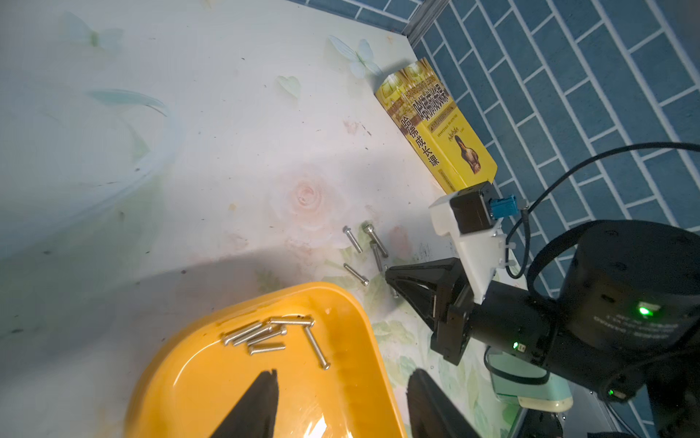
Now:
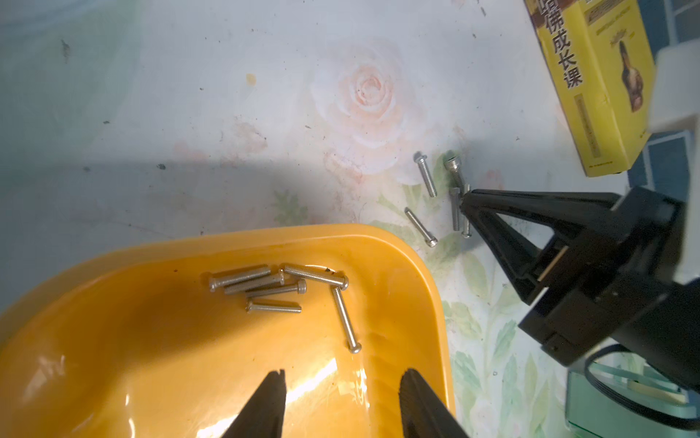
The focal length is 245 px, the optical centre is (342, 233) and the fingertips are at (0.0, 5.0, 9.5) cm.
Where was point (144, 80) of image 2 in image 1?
[168, 222]
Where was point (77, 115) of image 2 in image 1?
[130, 251]
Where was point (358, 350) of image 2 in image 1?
[329, 367]
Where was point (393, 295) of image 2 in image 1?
[343, 324]
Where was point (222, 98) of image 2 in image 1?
[216, 221]
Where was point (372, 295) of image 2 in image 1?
[330, 326]
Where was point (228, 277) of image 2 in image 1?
[234, 334]
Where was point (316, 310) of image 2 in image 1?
[296, 345]
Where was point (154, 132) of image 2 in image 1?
[177, 251]
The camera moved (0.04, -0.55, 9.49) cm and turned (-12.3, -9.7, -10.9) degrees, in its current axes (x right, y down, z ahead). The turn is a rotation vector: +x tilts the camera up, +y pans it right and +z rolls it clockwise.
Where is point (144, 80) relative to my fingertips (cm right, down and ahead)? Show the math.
In image 1: (168, 222)
Lens distortion: small
Corrected for the turn = (168, 222) rotated by (12.3, 9.7, 10.9) degrees = (228, 144)
Shift in x = 228 − 144 = 84 px
Pixels from centre = 228 − 342 = -114 px
Depth = (focal length × move right − pixels from centre × move ahead) / shift = (245 × 0.04 − (-114) × 9.49) / 84 = (9.8 − (-1081.86)) / 84 = 1091.66 / 84 = 13.0 cm
Right of the camera ≈ -10.4 cm
Down from the camera ≈ -7.6 cm
Offset = (right, down, depth) − fingertips = (-10.4, -7.6, 13.0) − (0.0, 5.0, 9.5) = (-10.4, -12.6, 3.5) cm
Between the fingers? no
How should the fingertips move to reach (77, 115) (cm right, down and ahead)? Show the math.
In image 1: (130, 251)
Lens distortion: small
Corrected for the turn = (130, 251) rotated by (12.3, 9.7, 10.9) degrees = (195, 166)
Shift in x = 195 − 77 = 118 px
Pixels from centre = 195 − 342 = -147 px
Depth = (focal length × move right − pixels from centre × move ahead) / shift = (245 × 0.04 − (-147) × 9.49) / 118 = (9.8 − (-1395.03)) / 118 = 1404.83 / 118 = 11.9 cm
Right of the camera ≈ -12.8 cm
Down from the camera ≈ -5.4 cm
Offset = (right, down, depth) − fingertips = (-12.8, -5.4, 11.9) − (0.0, 5.0, 9.5) = (-12.8, -10.4, 2.4) cm
Between the fingers? no
